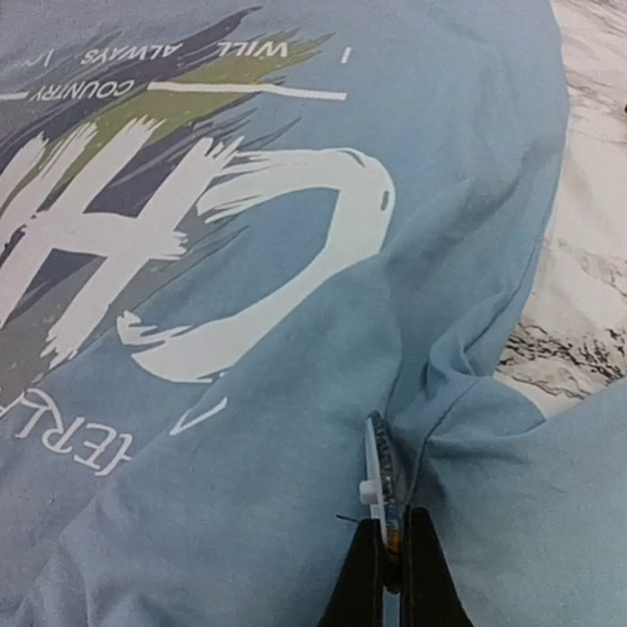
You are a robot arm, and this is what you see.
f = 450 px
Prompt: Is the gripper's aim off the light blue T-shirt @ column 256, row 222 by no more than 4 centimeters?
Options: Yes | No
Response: No

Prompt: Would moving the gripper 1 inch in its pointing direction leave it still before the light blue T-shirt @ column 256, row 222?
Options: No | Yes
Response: Yes

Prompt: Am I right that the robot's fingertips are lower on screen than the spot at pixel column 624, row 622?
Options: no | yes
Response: no

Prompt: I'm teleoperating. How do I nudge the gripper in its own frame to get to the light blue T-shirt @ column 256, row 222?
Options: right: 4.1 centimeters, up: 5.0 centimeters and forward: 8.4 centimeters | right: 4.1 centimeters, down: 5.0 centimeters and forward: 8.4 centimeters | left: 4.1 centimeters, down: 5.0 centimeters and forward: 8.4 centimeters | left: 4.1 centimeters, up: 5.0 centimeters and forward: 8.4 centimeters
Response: left: 4.1 centimeters, up: 5.0 centimeters and forward: 8.4 centimeters

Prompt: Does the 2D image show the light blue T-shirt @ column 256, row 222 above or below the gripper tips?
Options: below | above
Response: above

